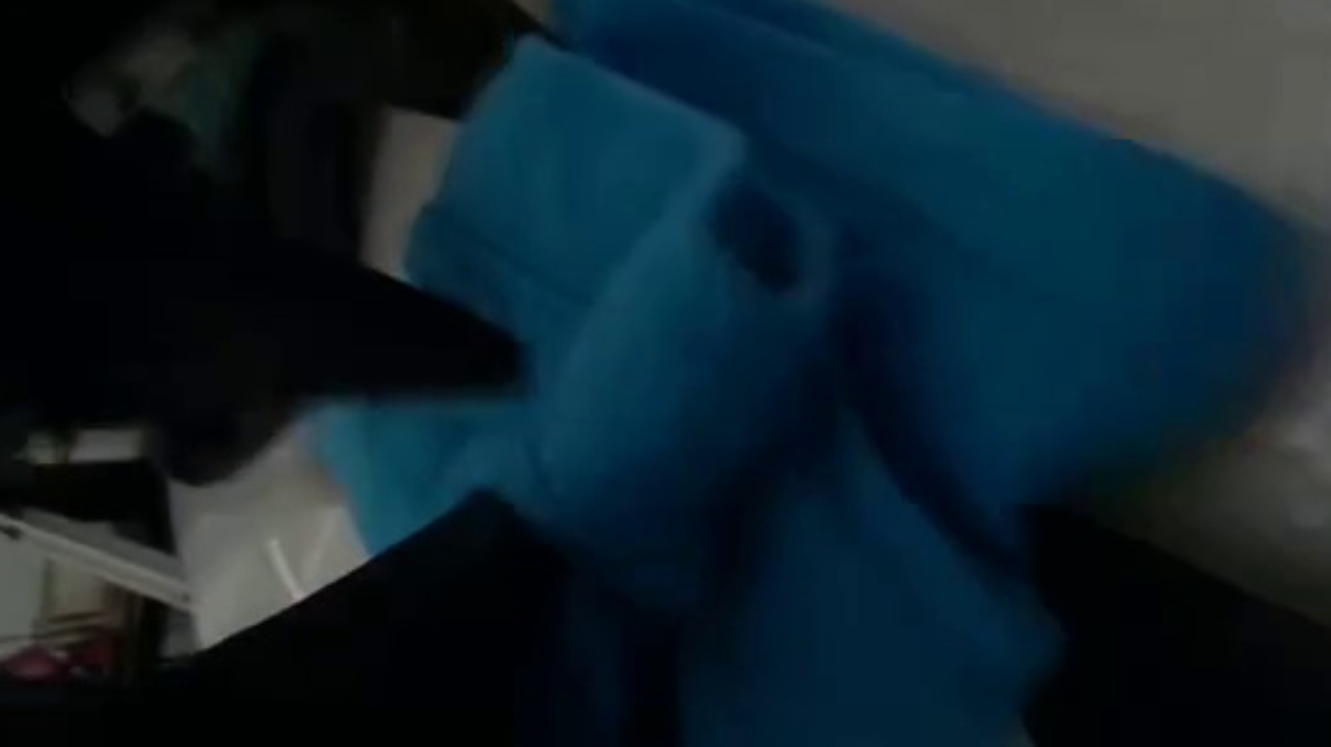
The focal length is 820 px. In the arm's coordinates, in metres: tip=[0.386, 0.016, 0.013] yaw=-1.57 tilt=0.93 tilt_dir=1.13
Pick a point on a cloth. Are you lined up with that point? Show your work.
Cloth: at (886, 305)
Where the gripper would land, going straight down: (757, 494)
Error right in the picture ≈ 0.012 m
Error up in the picture ≈ 0.026 m
Picture right, in the arm's axes = (cos(yaw), sin(yaw)) = (cos(-1.57), sin(-1.57)) = (0.001, -1.000)
Picture up, in the arm's axes = (-sin(yaw), cos(yaw)) = (1.000, 0.001)
Move = error right · picture right + error up · picture up = 0.012 · (0.001, -1.000) + 0.026 · (1.000, 0.001) = (0.026, -0.012) m
New position = tip + move = (0.386, 0.016) + (0.026, -0.012) = (0.412, 0.004) m
Length of the move = √(0.026² + (-0.012)²) = 0.029 m
Lined up (within 0.02 m)? 0.029 ≥ 0.02, so no
